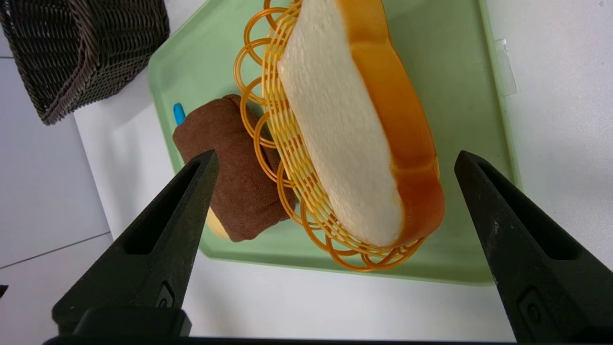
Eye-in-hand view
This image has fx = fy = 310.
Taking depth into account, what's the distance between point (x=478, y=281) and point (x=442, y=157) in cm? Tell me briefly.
Taking depth into account, point (x=478, y=281) and point (x=442, y=157) are 8.2 cm apart.
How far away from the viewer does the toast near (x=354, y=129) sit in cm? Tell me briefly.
Along the camera's viewing axis, the toast near (x=354, y=129) is 14.7 cm out.
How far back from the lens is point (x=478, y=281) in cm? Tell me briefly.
From the lens, point (x=478, y=281) is about 19.6 cm away.
